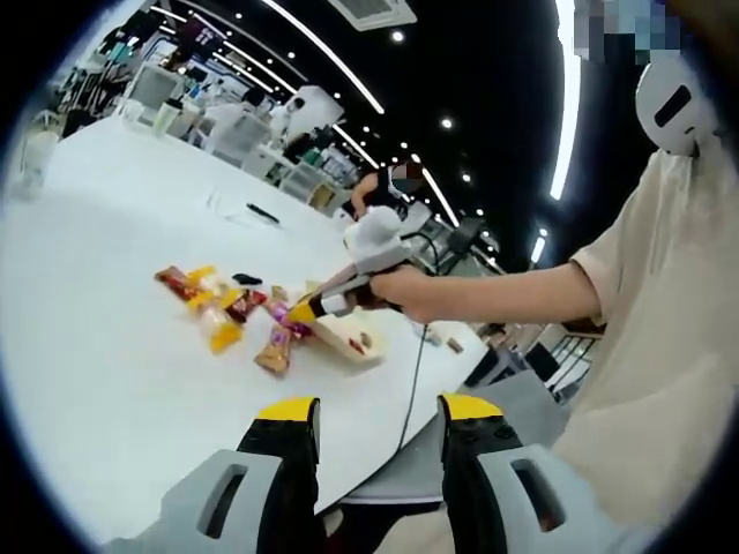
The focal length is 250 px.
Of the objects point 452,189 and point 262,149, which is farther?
point 452,189

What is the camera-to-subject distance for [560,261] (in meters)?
3.827

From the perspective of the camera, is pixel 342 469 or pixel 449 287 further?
pixel 449 287

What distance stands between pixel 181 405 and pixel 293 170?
321.3 centimetres

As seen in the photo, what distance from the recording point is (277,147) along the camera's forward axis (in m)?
3.387

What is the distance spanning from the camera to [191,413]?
0.146 m

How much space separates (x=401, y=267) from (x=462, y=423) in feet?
0.830

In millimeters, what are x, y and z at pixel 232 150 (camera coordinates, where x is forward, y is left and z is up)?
(1544, 1151, 1077)

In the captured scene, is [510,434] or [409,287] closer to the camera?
[510,434]

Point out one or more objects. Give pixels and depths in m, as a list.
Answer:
- purple packet (288, 324): 0.345 m
- container (350, 343): 0.424 m

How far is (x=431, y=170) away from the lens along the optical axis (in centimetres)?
488.6

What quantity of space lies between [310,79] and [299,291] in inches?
249.36

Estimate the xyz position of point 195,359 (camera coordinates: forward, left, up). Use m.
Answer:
(0.194, 0.183, -0.079)

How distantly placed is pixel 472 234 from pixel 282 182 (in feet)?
7.715

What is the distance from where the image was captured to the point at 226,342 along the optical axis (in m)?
0.241

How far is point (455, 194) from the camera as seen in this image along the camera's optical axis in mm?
5031

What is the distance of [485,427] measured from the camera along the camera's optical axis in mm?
71

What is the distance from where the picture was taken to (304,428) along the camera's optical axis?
3.01 inches
